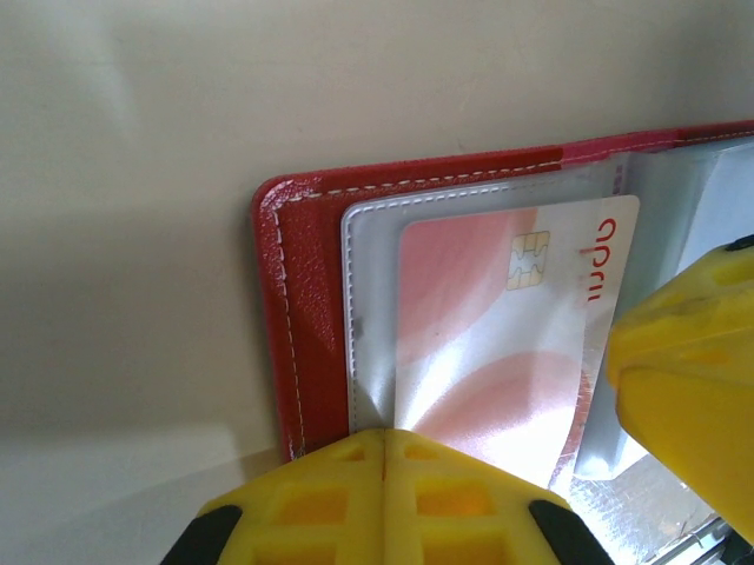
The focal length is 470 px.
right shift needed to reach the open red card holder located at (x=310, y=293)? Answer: No.
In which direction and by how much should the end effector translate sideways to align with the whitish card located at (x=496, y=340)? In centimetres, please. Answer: Around 2.3 cm to the right.
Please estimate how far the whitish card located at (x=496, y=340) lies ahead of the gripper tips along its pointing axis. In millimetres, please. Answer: About 12 mm.
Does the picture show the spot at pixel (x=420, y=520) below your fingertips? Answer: Yes.
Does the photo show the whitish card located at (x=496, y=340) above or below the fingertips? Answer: The whitish card located at (x=496, y=340) appears above the fingertips in the photo.
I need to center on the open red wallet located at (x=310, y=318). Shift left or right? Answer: Left.
